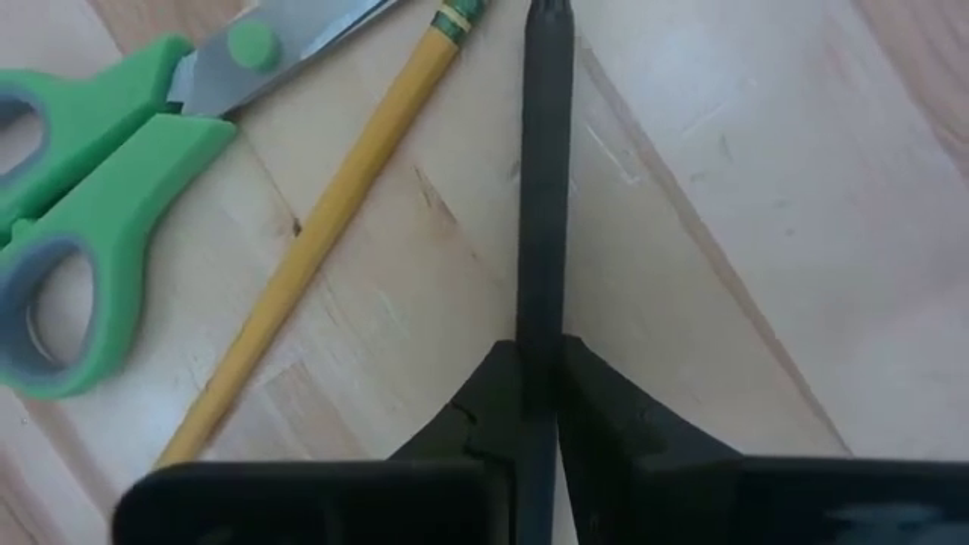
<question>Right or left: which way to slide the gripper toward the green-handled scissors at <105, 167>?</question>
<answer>Left.</answer>
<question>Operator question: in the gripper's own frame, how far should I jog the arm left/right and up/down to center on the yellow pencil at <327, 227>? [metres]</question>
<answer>0.044 metres to the left / 0.028 metres up.</answer>
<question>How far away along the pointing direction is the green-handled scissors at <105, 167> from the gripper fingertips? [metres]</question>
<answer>0.011 metres.</answer>
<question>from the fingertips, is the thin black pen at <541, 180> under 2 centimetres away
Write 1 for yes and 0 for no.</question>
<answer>0</answer>
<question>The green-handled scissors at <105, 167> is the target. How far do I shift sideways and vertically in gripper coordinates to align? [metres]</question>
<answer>0.092 metres to the left / 0.041 metres up.</answer>
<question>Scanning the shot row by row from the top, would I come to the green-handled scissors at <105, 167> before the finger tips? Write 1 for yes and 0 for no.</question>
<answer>1.</answer>
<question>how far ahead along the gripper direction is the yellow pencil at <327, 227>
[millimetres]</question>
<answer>6 millimetres.</answer>
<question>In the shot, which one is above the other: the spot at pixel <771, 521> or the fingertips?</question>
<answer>The fingertips.</answer>
